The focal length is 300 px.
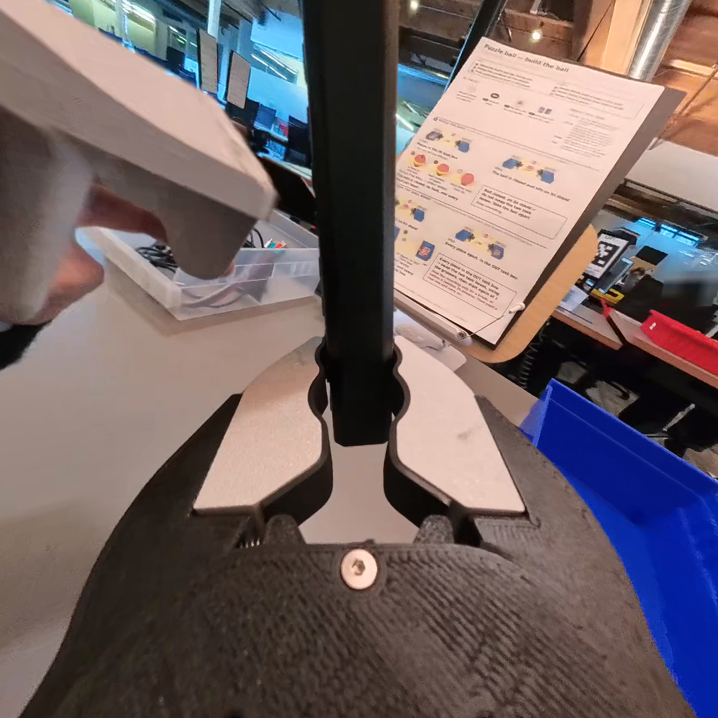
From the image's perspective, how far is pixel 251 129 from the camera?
331.5 centimetres

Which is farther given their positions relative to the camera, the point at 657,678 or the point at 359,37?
the point at 359,37

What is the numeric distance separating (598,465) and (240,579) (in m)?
0.513

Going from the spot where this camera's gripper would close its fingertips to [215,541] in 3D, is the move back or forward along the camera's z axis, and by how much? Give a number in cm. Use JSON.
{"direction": "back", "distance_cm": 8.8}

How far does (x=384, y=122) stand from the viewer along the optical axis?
79 mm

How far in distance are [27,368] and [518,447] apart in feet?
1.226

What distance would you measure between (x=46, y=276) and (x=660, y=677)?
0.128 meters

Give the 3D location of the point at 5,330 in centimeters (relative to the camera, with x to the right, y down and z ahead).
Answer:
(-11.3, -0.9, 9.6)

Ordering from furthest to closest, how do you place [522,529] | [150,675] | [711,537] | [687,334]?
1. [687,334]
2. [711,537]
3. [522,529]
4. [150,675]

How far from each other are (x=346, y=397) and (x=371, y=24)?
10.1 centimetres

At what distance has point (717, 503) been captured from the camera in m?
0.337

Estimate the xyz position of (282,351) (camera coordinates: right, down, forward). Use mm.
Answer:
(-105, -10, 414)

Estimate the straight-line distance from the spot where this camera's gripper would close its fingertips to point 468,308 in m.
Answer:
0.338

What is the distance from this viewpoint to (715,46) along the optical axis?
3202 millimetres

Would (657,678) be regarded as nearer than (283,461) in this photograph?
Yes

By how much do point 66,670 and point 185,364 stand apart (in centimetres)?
32.6

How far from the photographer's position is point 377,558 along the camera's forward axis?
0.052 meters

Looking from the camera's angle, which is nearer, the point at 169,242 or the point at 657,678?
the point at 657,678

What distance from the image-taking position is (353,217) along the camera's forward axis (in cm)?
8.8

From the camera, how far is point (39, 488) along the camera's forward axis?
0.648ft

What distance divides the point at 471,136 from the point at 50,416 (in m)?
0.619

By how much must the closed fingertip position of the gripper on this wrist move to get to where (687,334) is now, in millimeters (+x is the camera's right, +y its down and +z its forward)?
(1402, -95, 1143)

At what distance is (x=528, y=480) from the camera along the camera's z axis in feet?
0.226

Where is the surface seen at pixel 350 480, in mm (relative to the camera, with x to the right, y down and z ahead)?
(-8, 118, 292)

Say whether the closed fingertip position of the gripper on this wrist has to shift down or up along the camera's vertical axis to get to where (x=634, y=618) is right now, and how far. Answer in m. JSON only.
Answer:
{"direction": "down", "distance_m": 0.049}

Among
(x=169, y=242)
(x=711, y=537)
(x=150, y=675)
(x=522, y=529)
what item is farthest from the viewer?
(x=711, y=537)

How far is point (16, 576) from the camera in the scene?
0.164 meters
